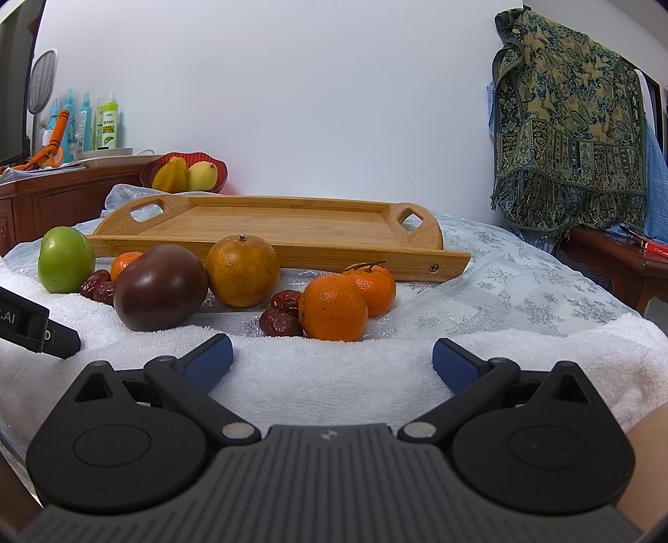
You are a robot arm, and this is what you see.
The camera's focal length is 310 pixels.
**Question:** Could you estimate how far point (312, 134) is from the camera?
a: 742mm
b: 1331mm
**Answer:** a

**Question:** Depth to point (293, 223), please.
a: 134mm
b: 372mm
c: 223mm
d: 80mm
**Answer:** b

**Question:** Which one is closer to the lens, the empty bamboo tray @ (292, 226) or the patterned cloth @ (568, 121), in this image?
a: the patterned cloth
b: the empty bamboo tray
**Answer:** b

**Question:** From this vantage point, how far off is the dark purple fruit @ (161, 286)?
a: 32mm
b: 330mm
c: 69mm
d: 151mm
**Answer:** d

